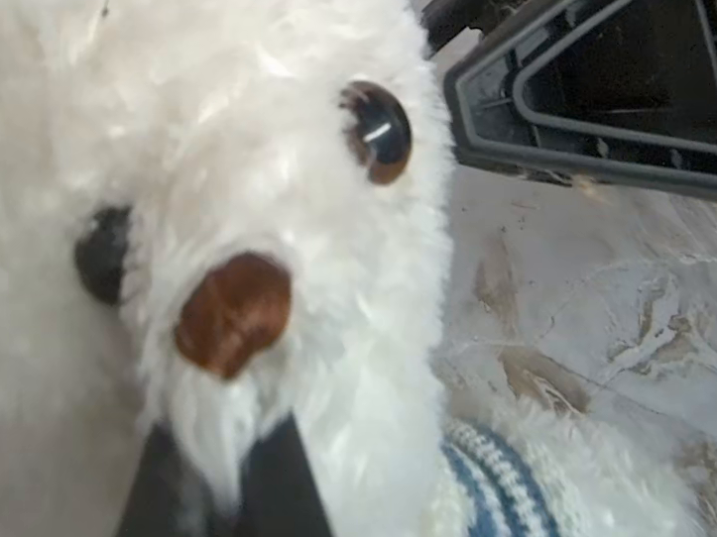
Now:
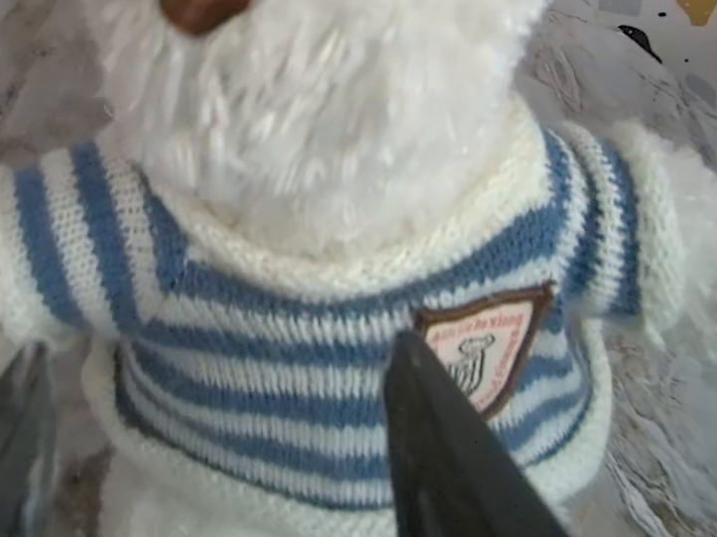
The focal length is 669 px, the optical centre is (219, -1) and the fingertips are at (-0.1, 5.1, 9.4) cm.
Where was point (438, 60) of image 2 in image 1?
[409, 348]
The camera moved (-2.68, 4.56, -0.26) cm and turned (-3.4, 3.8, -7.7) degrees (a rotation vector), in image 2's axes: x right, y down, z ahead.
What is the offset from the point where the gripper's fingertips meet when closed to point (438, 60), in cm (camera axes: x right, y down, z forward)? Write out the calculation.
Match in image 1: (409, 348)
Lens distortion: small
With the camera's turn undone = (409, 348) rotated by (3.4, -3.8, 7.7) degrees = (314, 313)
Disparity in y = 313 - 60 = 253 px
Pixels from centre = 313 - (-1) = 314 px
Depth = (focal length * move down - pixels from centre * move ahead) / disparity = (669 * 4.56 - 314 * (-0.26)) / 253 = (3050.64 - (-81.64)) / 253 = 3132.28 / 253 = 12.4 cm
Right of the camera = (x - centre x) * depth / focal length = (438 - 219) * 12.4 / 669 = 4.1 cm
Down from the camera = (y - centre y) * depth / focal length = (60 - (-1)) * 12.4 / 669 = 1.1 cm
From the fingertips = (right, down, depth) - fingertips = (4.1, 1.1, 12.4) - (-0.1, 5.1, 9.4) = (4.2, -4.0, 3.0) cm
Would the fingertips close on that exact spot? no
